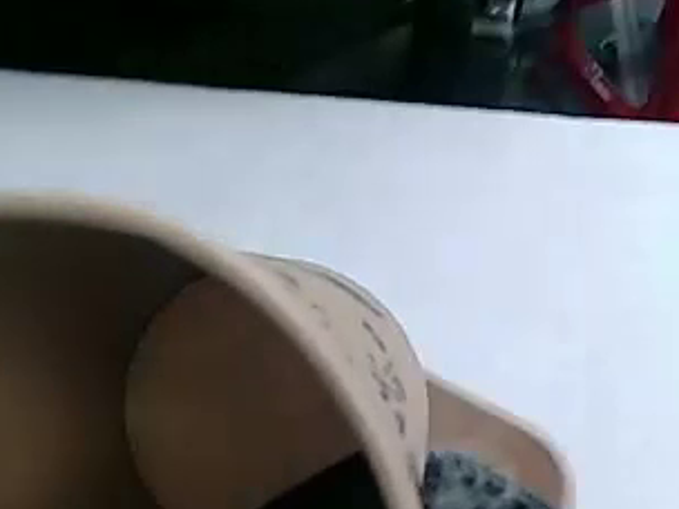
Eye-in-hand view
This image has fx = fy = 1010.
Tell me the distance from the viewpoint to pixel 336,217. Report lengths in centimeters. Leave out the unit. 43.9
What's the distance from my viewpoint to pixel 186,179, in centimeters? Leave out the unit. 45.1
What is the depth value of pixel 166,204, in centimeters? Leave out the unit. 44.5
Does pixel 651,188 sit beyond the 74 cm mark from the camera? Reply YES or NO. NO
